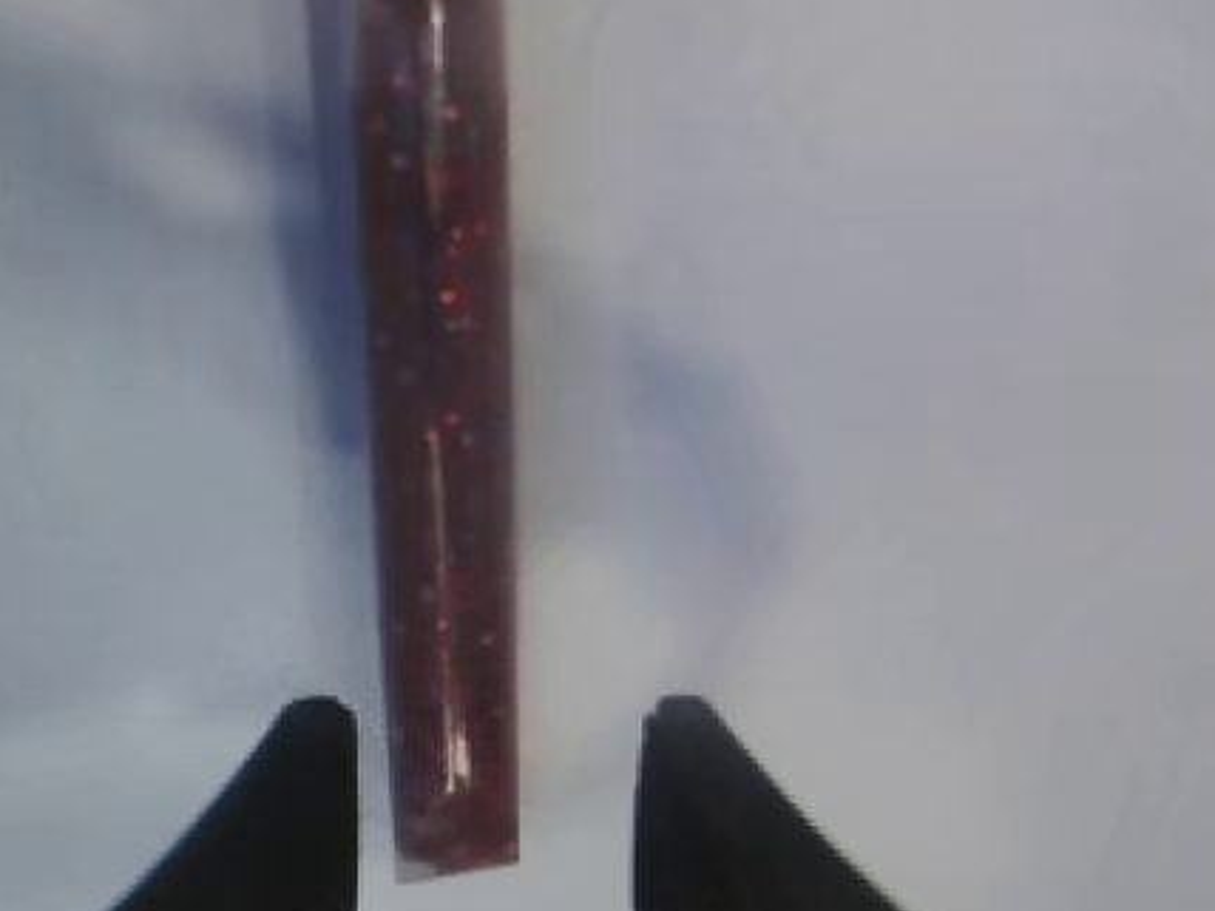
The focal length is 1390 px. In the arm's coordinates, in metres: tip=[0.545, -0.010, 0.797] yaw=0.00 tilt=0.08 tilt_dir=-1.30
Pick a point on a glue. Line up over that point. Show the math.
Glue: pixel (432, 361)
Where the gripper would land: (494, 646)
Gap right in the picture ~ -0.006 m
Gap up in the picture ~ 0.031 m
Picture right, in the arm's axes = (cos(yaw), sin(yaw)) = (cos(0.00), sin(0.00)) = (1.000, 0.000)
Picture up, in the arm's axes = (-sin(yaw), cos(yaw)) = (0.000, 1.000)
Move = gap right * picture right + gap up * picture up = -0.006 * (1.000, 0.000) + 0.031 * (0.000, 1.000) = (-0.006, 0.031) m
New position = tip + move = (0.545, -0.010) + (-0.006, 0.031) = (0.539, 0.021) m
Distance to move = sqrt((-0.006)**2 + 0.031**2) = 0.032 m
Lined up before moving (within 0.02 m)? 0.032 >= 0.02, so no
